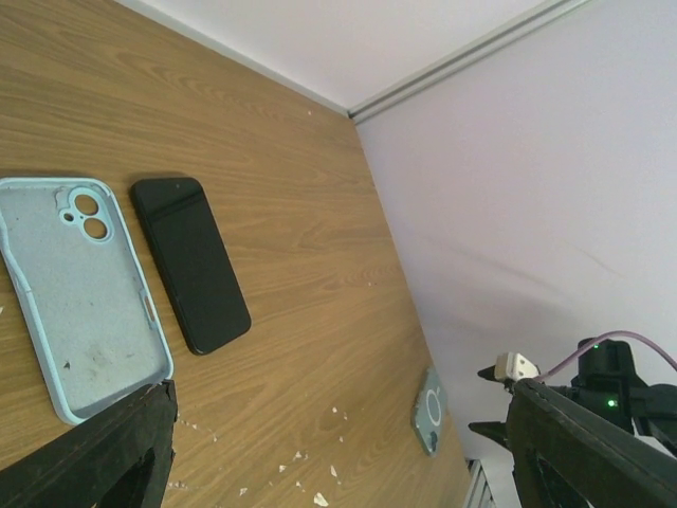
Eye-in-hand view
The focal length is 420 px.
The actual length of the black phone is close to 146 millimetres.
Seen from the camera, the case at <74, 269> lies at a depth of 263 millimetres.
